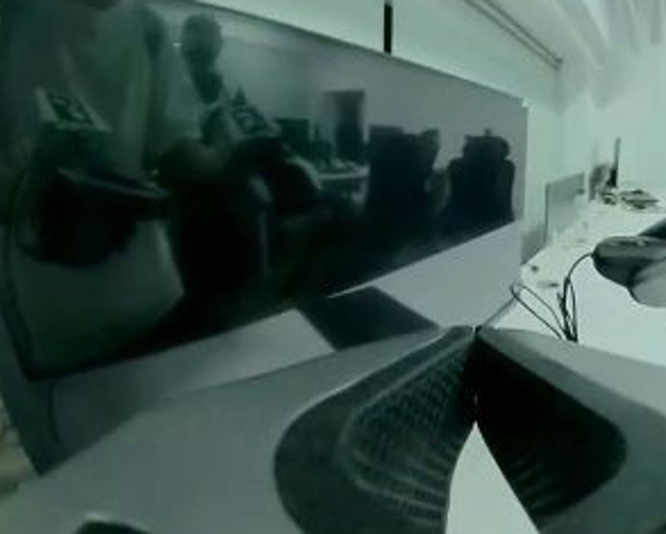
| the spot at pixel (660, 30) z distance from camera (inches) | 48.5 |
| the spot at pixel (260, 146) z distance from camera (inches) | 9.0 |
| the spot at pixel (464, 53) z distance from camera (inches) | 40.4 |
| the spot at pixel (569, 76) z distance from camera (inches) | 66.0 |
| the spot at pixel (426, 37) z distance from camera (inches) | 35.1 |
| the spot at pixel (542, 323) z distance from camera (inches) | 26.1 |
